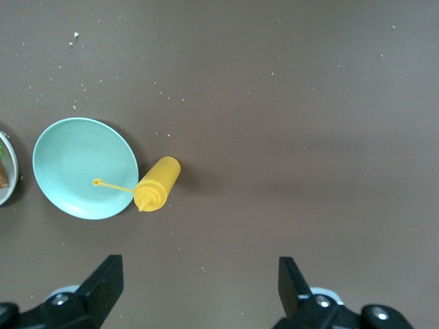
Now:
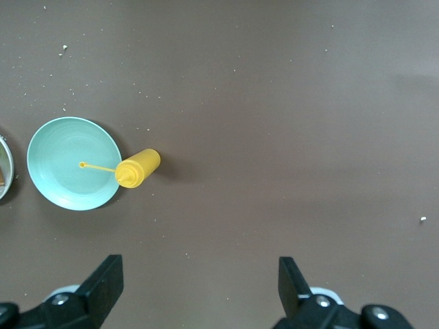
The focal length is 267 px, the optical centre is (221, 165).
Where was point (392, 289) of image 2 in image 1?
[418, 316]
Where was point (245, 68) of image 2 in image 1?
[285, 72]
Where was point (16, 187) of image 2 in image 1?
[21, 188]
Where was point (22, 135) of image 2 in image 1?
[27, 133]
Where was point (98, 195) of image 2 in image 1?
[110, 203]
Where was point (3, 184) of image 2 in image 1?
[7, 185]
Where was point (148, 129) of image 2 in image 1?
[168, 135]
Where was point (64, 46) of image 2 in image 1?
[76, 34]
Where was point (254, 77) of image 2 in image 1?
[294, 83]
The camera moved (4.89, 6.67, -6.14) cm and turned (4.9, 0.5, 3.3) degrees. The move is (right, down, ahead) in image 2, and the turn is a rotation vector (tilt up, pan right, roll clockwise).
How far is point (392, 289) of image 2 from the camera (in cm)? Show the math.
Same point in image 1: (418, 316)
Lens distortion: small
With the camera's turn undone = (418, 316) rotated by (-4.9, -0.5, -3.3) degrees = (434, 334)
Disparity in y = 334 − 289 = 45 px
Pixels from centre = 334 − 165 = 169 px
Depth = (focal length × move down − pixels from centre × move ahead) / disparity = (267 × 6.67 − 169 × (-6.14)) / 45 = (1780.89 − (-1037.66)) / 45 = 2818.55 / 45 = 62.6 cm
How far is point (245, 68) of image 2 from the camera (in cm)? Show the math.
Same point in image 1: (285, 72)
Lens distortion: small
With the camera's turn undone = (285, 72) rotated by (-4.9, -0.5, -3.3) degrees = (276, 94)
Disparity in x = 276 − 245 = 31 px
Pixels from centre = 276 − 221 = 55 px
Depth = (focal length × move right − pixels from centre × move ahead) / disparity = (267 × 4.89 − 55 × (-6.14)) / 31 = (1305.63 − (-337.7)) / 31 = 1643.33 / 31 = 53.0 cm
